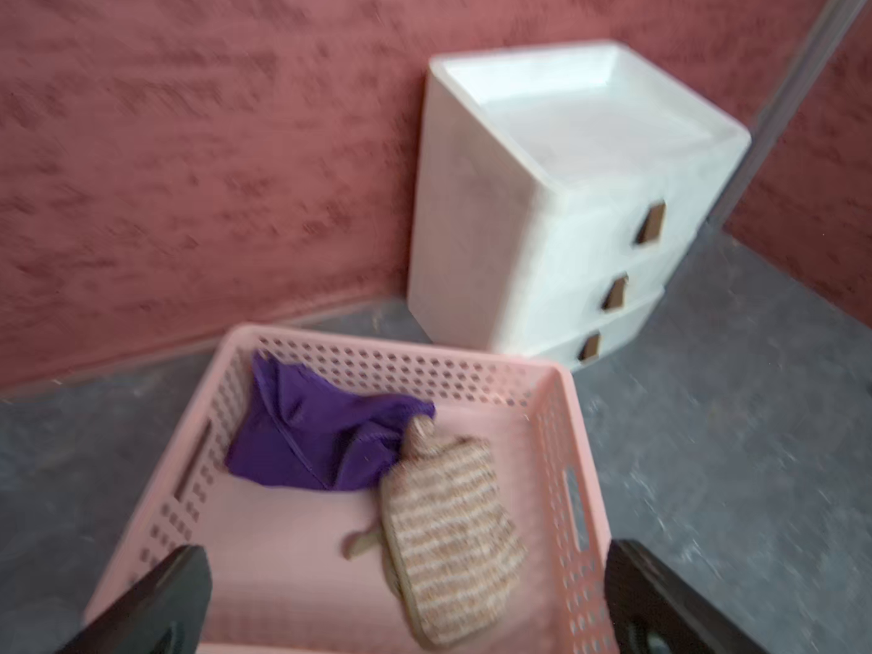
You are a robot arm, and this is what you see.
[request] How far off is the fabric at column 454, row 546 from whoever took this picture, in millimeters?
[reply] 331 mm.
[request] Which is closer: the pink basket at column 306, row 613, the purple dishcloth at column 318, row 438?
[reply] The pink basket.
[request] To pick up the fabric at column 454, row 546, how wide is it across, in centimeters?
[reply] 10.1 cm.
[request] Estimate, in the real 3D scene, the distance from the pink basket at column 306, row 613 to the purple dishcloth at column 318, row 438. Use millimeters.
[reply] 131 mm.
